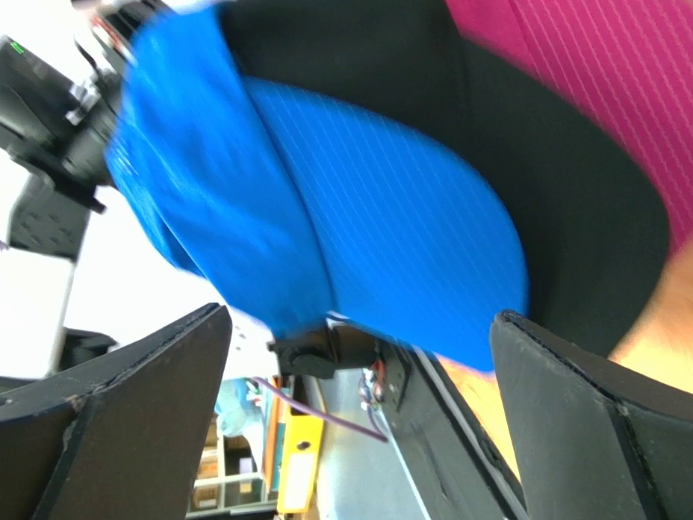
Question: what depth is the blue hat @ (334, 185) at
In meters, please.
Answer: 0.191m.

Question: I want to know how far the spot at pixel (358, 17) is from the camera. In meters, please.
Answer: 0.196m.

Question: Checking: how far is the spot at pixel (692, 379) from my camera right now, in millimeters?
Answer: 240mm.

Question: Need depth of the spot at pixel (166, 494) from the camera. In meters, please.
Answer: 0.105m.

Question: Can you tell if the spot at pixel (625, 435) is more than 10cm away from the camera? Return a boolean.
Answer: False

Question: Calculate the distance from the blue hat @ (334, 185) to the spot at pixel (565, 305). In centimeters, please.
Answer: 10.1cm.

